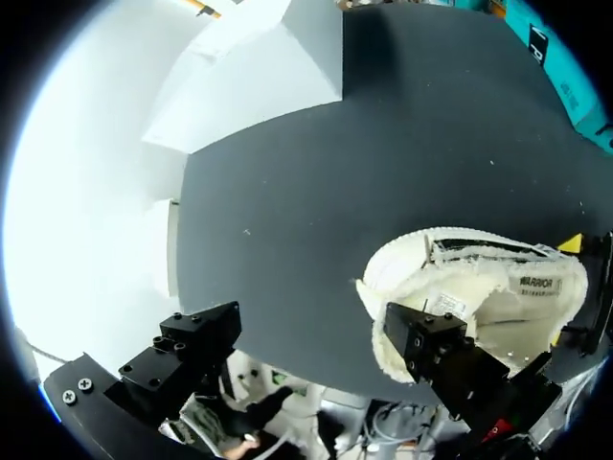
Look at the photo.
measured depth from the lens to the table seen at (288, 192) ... 0.253m
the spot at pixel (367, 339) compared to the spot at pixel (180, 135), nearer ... the spot at pixel (367, 339)
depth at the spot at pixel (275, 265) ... 0.261m
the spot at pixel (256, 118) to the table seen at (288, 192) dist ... 0.141m
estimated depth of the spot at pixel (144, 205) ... 0.860m
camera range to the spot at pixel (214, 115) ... 0.246m
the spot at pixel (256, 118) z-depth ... 0.270m
